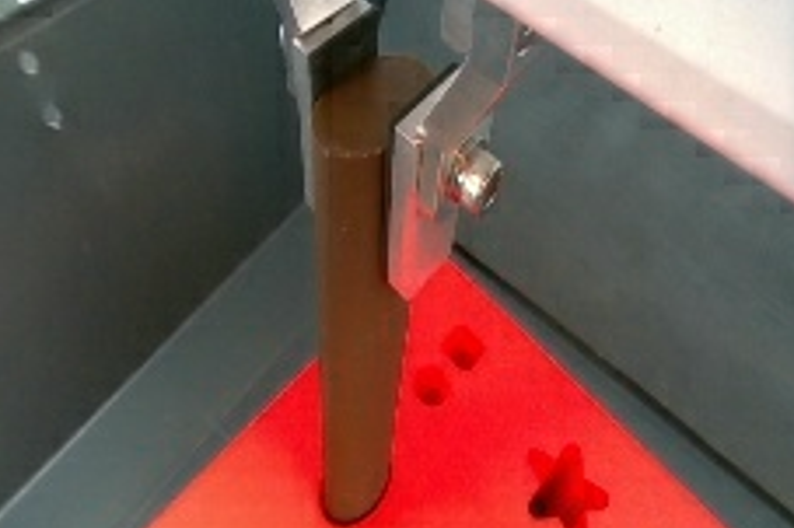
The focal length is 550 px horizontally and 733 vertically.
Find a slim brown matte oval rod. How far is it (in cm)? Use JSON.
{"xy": [362, 316], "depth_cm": 14.6}
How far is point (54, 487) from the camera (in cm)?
28.4
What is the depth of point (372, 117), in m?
0.118
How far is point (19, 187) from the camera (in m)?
0.243
